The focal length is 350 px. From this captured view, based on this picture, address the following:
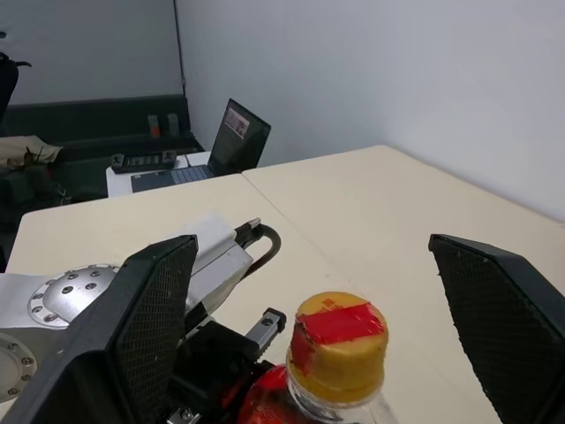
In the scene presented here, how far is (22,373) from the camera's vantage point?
175mm

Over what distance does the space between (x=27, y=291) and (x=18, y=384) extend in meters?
0.047

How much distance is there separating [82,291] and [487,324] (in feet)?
0.599

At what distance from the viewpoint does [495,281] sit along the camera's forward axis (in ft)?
0.239

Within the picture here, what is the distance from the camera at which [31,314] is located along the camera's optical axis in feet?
0.558

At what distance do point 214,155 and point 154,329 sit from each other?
3.222 feet

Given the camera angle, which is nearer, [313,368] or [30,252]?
[313,368]

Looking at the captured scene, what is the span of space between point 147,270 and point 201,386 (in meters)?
0.106

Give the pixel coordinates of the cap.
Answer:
[337, 339]

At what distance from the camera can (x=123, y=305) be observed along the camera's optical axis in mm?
63

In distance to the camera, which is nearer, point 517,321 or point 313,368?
point 517,321

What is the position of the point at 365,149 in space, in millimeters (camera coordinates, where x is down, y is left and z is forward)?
(-149, -201, 807)

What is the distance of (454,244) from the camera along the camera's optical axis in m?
0.091

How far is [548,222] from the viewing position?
1.791 ft

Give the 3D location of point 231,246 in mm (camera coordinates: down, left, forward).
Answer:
(17, 24, 178)

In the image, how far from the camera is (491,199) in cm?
60.9

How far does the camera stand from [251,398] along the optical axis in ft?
0.515

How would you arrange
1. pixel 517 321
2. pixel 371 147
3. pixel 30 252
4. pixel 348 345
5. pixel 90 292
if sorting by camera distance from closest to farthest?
pixel 517 321 < pixel 348 345 < pixel 90 292 < pixel 30 252 < pixel 371 147
